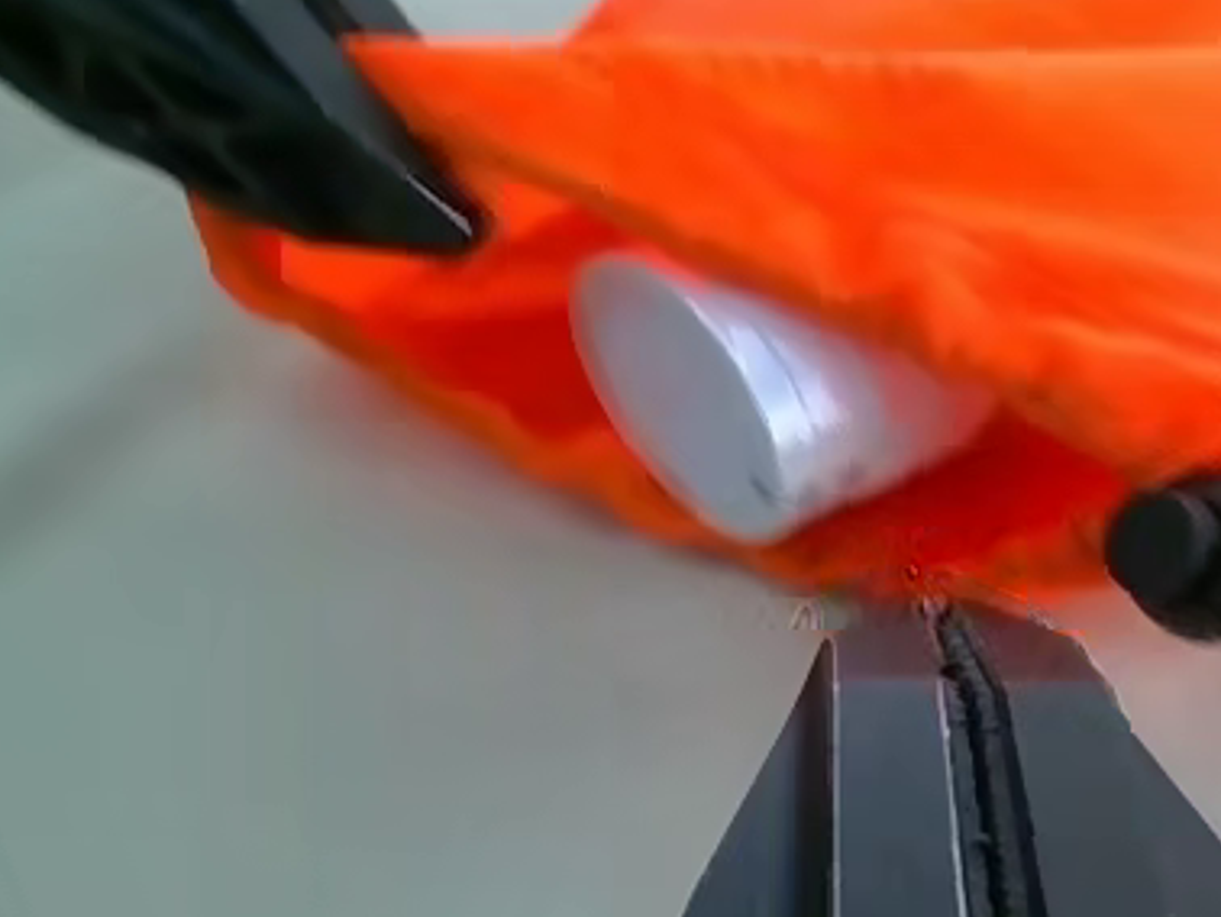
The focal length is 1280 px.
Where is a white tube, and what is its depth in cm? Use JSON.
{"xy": [738, 401], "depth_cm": 13.1}
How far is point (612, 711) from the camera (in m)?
0.14
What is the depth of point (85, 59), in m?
0.13
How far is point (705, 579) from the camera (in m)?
0.15
